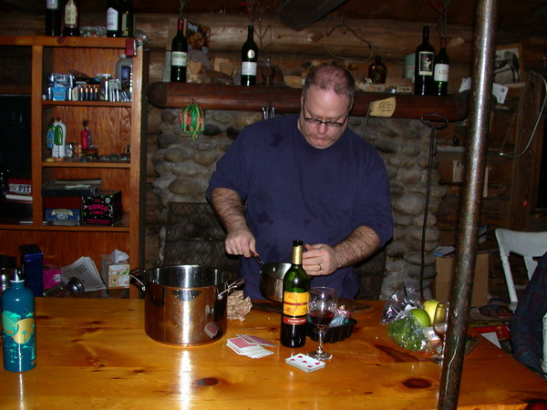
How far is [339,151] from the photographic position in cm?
229

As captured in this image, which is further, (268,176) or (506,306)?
(506,306)

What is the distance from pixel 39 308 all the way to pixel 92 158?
1.80 metres

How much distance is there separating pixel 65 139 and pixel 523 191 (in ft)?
11.0

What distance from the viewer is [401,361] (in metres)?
1.44

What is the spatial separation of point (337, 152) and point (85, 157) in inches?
72.8

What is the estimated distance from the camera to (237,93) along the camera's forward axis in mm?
3244

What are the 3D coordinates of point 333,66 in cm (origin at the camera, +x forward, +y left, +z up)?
(210, -24, 57)

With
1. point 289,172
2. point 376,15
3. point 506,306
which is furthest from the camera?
point 376,15

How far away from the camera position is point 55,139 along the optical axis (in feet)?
10.9

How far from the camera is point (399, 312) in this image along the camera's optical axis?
1651mm

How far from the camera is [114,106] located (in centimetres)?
325

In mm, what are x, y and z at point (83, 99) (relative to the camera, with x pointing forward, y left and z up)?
(3242, 1201, 665)

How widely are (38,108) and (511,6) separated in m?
3.30

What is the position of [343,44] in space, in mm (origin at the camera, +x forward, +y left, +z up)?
(3623, -492, 1136)

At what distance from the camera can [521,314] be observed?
209 cm

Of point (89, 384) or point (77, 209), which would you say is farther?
point (77, 209)

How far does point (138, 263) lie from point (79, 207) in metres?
0.52

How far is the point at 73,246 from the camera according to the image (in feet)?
11.9

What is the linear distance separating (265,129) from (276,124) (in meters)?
0.06

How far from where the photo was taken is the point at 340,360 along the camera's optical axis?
1.42m

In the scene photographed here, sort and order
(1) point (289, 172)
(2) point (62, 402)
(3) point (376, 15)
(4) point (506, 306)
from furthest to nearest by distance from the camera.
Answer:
(3) point (376, 15)
(4) point (506, 306)
(1) point (289, 172)
(2) point (62, 402)
